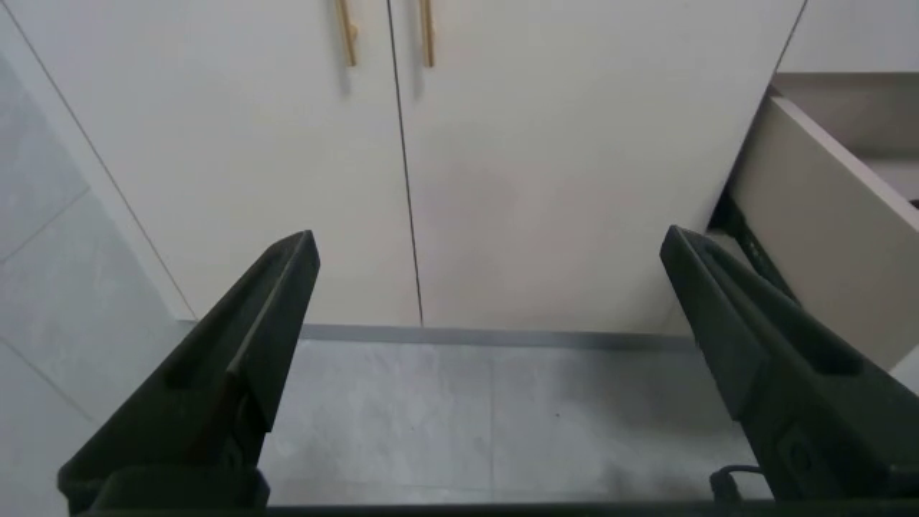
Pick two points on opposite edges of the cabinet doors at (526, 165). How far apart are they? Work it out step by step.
Physical size ≈ 40.4 cm
Edges: (408, 165), (731, 165)
Apparent size = 731 - 408 = 323 px
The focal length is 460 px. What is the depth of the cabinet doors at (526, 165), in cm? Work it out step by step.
Depth = focal length * physical size / apparent size = 460 * 40.4 / 323 = 57.5 cm
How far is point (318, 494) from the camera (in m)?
0.71
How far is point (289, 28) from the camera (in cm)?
47.7
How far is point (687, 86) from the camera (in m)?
0.51
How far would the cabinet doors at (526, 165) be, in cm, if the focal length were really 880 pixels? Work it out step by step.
Depth = focal length * physical size / apparent size = 880 * 40.4 / 323 = 110.1 cm
